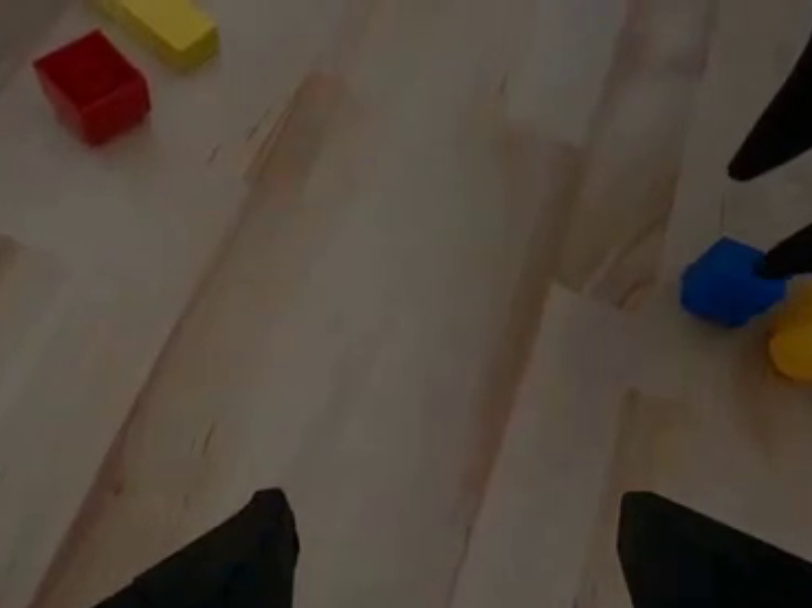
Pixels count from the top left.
Suppose the red block at pixel (95, 84) gets flicked horizontally so it crosses the whole picture before leaving. Does it go right or left? Answer in JSON.
Answer:
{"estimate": "right"}
If you stood behind the camera looking the way it points, which hand would be on the side of the small blue block at pixel (727, 296): right or left? Answer in JSON.
Answer:
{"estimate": "right"}
If the red block at pixel (95, 84) and the small blue block at pixel (727, 296) traded places, would the red block at pixel (95, 84) end up to the left or right of the small blue block at pixel (727, 296)? Answer in JSON.
Answer:
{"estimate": "right"}
